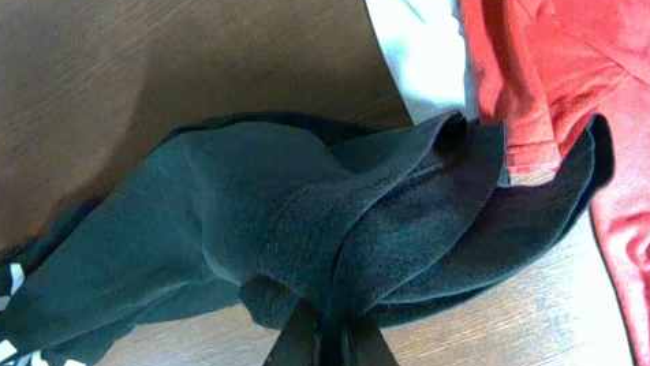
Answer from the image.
I'd like the distance from the camera to point column 602, row 70. (in inches) Don't use digits. twelve inches
what's the gap in depth from point column 525, row 96 to point column 247, row 60
(in inches) Don't use digits. three inches
how far away is point column 234, row 333 from point column 525, row 96
(in inches) Don't use digits. thirteen inches
what is distance of point column 428, row 0 to the camera
(in inches) Don't use digits. thirteen inches
Find the distance between point column 234, row 333 and the camera. (in inches) Don't use digits. sixteen inches
Compute the depth of point column 47, row 298 in camera coordinates. (in inches) Don't use digits. seventeen inches
